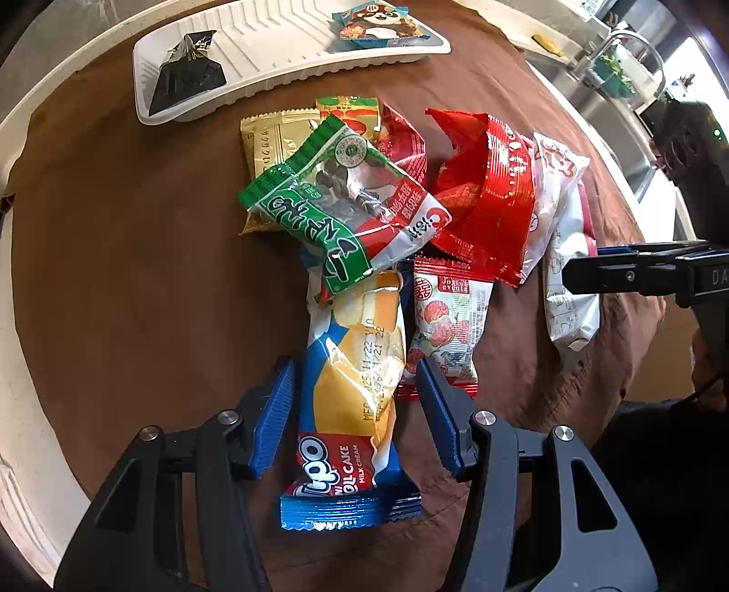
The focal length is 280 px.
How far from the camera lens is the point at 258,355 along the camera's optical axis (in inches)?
4.36

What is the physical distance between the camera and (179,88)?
4.09 inches

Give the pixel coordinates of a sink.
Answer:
(620, 134)

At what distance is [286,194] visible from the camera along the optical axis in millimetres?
104

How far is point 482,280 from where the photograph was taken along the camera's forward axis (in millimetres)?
115

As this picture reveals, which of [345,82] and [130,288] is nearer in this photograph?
[130,288]

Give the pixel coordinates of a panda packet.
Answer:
(377, 22)

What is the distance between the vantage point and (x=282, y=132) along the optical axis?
4.93 inches

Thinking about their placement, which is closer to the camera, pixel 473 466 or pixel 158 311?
pixel 473 466

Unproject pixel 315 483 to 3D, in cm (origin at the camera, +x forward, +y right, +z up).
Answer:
(8.2, -1.5, -6.8)

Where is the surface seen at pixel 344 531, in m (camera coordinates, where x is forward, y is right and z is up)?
(0.095, -0.005, -0.111)

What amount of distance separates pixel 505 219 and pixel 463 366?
65 mm

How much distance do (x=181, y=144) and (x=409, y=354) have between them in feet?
0.564

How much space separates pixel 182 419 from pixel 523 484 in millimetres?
182

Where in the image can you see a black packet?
(187, 73)

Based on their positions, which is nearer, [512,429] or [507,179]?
[512,429]

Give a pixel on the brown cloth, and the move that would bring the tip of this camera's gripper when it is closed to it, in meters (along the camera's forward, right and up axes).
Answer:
(136, 273), offset (-0.024, -0.108, 0.044)

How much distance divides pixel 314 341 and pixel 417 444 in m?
0.068

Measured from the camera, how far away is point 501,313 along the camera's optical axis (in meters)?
0.136

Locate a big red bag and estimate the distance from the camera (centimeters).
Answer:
[487,191], 10.2 centimeters

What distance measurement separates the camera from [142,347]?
0.100 meters

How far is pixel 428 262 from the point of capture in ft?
0.363

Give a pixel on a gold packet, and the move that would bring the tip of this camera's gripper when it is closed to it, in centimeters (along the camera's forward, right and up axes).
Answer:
(269, 145), offset (-1.1, -4.2, 10.7)
